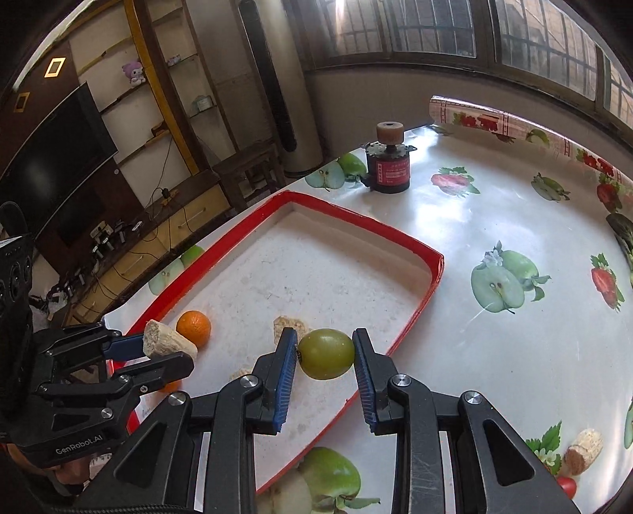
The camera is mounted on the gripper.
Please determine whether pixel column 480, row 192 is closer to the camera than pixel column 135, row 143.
Yes.
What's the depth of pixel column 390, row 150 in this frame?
It's 0.27 m away.
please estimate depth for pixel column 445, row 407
0.06 m or so.
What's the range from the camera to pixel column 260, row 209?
0.28 m or so.
